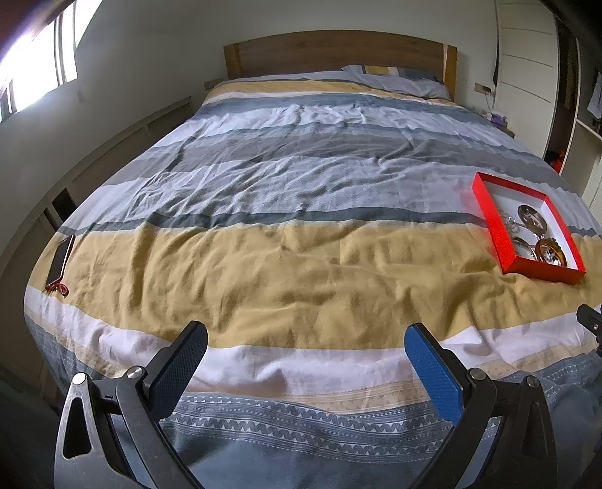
In camera coordinates, the point at (433, 429) has a depth of 5 inches.
Comparing the point at (405, 229) with the point at (339, 95), the object at greater depth is the point at (339, 95).
The point at (156, 149) appears at a camera distance of 26 inches.
